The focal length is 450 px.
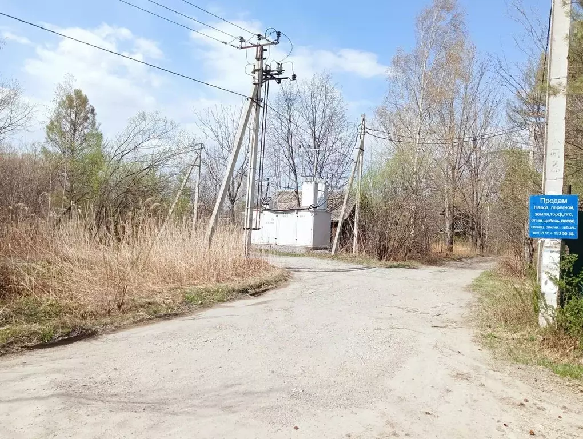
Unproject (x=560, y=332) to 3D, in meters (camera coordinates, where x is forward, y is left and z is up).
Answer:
(5.71, -3.45, -1.44)

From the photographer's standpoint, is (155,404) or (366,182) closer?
(155,404)

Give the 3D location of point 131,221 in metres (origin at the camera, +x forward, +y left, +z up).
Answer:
(9.49, 3.41, -0.04)

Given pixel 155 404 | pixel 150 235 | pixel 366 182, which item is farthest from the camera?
pixel 366 182

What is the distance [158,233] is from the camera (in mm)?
9953

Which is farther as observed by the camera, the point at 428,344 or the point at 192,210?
the point at 192,210

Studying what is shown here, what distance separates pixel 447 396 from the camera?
4.32m

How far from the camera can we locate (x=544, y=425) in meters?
3.69

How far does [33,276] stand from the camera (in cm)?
748

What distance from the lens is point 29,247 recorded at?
8273 mm

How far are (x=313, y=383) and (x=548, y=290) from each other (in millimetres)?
3683

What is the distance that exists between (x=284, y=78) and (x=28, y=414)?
485 inches

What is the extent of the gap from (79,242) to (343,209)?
1415 cm

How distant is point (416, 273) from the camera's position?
16531 mm

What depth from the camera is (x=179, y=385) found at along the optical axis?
14.1 ft

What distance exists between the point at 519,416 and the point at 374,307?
5.12m

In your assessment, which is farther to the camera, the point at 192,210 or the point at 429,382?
the point at 192,210

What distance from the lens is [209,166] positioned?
31000 mm

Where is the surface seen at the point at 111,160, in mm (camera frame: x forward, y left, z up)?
(18812, 7577, 2470)

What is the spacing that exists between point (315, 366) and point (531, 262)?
10236mm

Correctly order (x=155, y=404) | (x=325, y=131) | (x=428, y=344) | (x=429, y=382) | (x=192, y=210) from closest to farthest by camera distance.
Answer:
(x=155, y=404) < (x=429, y=382) < (x=428, y=344) < (x=192, y=210) < (x=325, y=131)

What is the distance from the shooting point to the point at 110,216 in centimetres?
909

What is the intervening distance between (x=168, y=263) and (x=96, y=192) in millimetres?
11023
